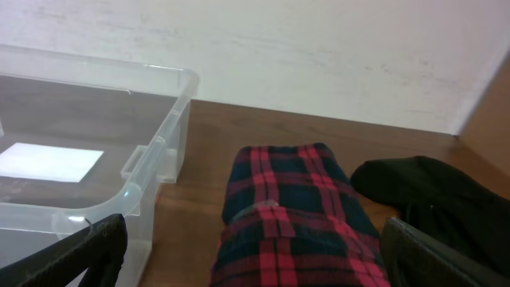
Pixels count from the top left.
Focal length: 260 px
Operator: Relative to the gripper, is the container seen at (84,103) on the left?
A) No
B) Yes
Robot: B
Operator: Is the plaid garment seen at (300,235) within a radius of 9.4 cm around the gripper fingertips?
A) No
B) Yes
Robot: A
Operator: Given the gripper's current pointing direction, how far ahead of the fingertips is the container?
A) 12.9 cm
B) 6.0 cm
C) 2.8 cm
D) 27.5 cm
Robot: D
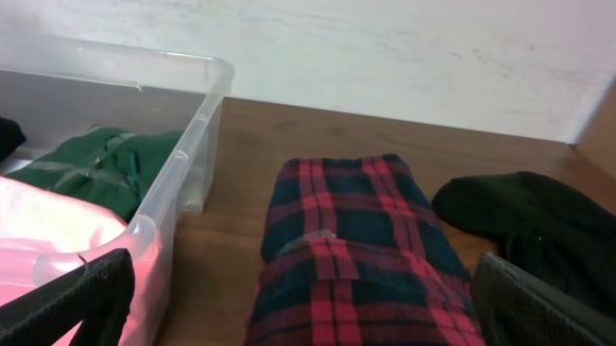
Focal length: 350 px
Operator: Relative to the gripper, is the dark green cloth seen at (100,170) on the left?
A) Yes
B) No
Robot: A
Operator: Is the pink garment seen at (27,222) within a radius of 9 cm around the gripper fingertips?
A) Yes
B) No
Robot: B
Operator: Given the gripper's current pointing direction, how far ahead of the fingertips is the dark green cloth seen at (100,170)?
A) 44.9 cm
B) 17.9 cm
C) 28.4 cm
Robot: B
